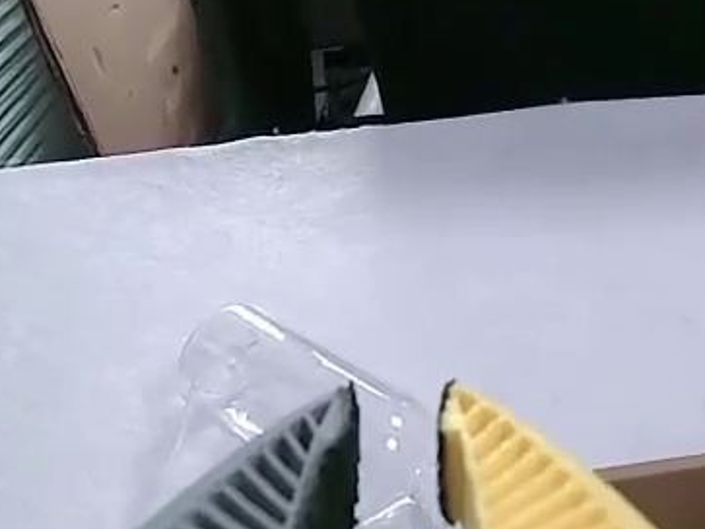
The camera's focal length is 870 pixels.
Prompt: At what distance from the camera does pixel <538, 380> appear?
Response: 11.9 inches

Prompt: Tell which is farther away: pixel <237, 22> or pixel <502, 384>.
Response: pixel <237, 22>

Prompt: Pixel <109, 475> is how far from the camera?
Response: 12.0 inches

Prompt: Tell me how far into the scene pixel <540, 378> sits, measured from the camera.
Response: 11.9 inches

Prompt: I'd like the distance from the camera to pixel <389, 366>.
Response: 12.6 inches

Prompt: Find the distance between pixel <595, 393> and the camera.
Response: 11.5 inches

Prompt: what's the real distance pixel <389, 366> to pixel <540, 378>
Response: 2.2 inches

